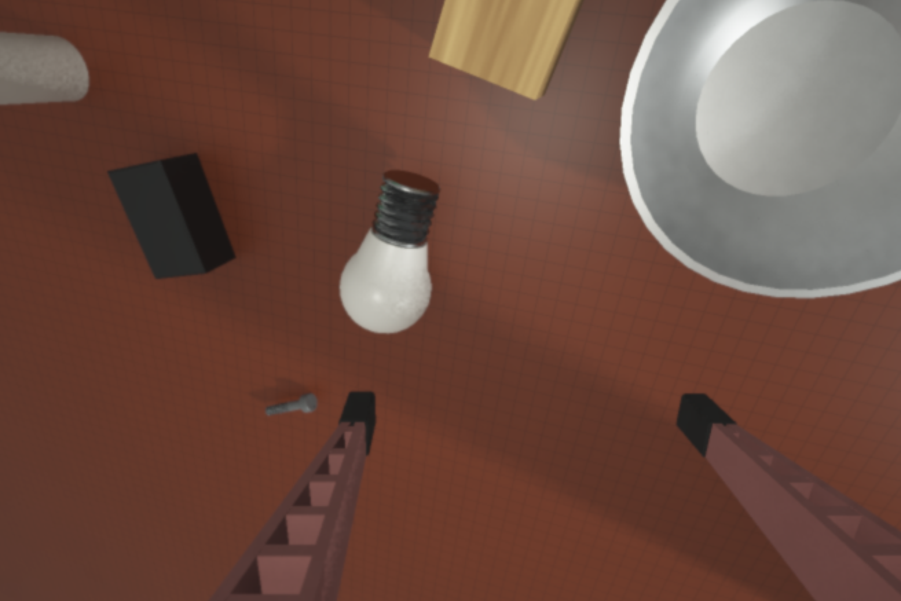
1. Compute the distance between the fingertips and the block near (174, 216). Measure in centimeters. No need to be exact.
approx 19 centimetres
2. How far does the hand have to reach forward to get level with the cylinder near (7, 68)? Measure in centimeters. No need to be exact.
That'd be 10 centimetres.
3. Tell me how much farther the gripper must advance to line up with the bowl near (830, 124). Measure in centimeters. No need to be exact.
Looks like 5 centimetres.
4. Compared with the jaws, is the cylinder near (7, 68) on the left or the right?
Left, that's it.
